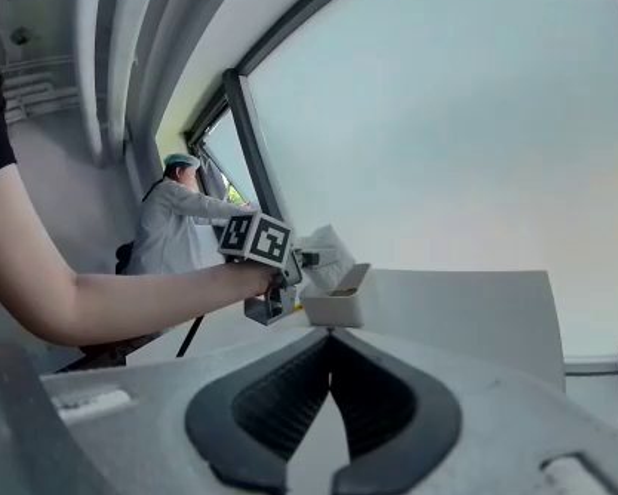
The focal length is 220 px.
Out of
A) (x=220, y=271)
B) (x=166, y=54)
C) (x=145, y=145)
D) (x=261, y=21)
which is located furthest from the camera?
(x=145, y=145)

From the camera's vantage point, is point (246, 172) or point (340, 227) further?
point (246, 172)

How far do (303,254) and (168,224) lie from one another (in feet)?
3.53

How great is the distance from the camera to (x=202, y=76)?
97.3 cm

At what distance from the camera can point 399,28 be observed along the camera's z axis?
503 millimetres

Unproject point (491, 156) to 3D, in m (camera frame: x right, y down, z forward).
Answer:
(0.557, -0.266, 0.517)

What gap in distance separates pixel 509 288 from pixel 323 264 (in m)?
0.34

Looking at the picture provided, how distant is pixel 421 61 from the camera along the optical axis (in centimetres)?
51.9

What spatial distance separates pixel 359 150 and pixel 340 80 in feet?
0.99

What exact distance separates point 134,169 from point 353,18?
2.41 meters

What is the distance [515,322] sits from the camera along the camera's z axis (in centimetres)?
24.7

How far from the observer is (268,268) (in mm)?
328

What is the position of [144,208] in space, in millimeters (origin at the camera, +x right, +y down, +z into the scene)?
(-909, -189, 1088)

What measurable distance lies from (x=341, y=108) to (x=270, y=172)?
568 mm

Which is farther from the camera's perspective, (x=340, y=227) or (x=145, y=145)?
(x=145, y=145)

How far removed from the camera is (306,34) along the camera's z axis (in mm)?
732

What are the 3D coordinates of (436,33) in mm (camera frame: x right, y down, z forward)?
(391, -665, 441)

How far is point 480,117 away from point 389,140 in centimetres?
32.9

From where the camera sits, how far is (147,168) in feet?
6.53

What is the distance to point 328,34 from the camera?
67.3 centimetres

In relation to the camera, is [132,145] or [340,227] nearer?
[340,227]

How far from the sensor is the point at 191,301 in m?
0.29

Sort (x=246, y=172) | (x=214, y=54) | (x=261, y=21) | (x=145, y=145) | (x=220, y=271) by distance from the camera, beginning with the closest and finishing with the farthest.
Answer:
(x=220, y=271), (x=261, y=21), (x=214, y=54), (x=246, y=172), (x=145, y=145)
